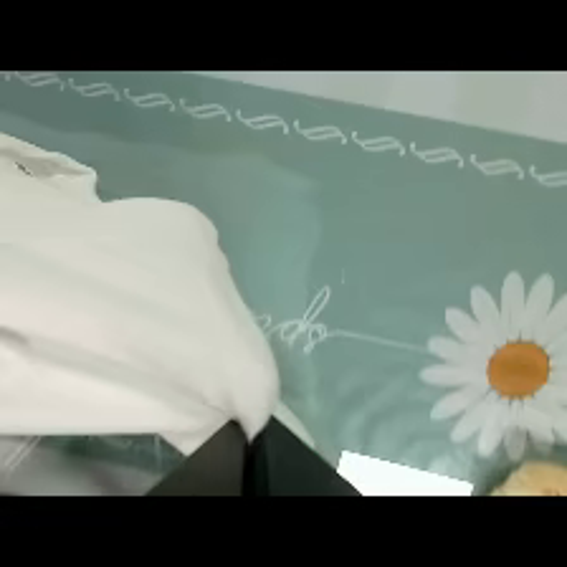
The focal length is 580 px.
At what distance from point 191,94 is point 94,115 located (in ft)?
0.20

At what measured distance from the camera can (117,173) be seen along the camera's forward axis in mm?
370

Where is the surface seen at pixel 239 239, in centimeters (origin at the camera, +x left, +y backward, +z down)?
(0.4, -37.3, -4.9)

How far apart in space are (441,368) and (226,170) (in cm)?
18.8

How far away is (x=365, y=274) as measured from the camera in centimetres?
36.9

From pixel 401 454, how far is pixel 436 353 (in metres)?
0.07

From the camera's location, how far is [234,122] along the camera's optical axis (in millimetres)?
355

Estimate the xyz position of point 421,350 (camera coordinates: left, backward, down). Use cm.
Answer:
(-11.4, -37.7, 2.2)

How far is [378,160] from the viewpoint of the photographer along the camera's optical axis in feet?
1.15

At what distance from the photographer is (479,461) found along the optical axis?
390mm

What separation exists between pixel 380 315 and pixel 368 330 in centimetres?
1.3

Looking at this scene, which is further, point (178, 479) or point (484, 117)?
point (484, 117)

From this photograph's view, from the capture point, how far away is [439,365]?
0.38 m

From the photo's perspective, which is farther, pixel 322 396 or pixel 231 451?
pixel 322 396

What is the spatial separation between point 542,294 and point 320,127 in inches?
6.76

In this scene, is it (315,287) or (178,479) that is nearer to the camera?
(178,479)

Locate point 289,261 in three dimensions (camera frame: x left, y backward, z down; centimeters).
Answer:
(-2.8, -37.2, -3.5)

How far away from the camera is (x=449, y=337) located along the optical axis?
1.223 ft

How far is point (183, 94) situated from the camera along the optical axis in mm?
353

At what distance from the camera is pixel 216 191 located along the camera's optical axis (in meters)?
0.37

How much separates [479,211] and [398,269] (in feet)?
0.19
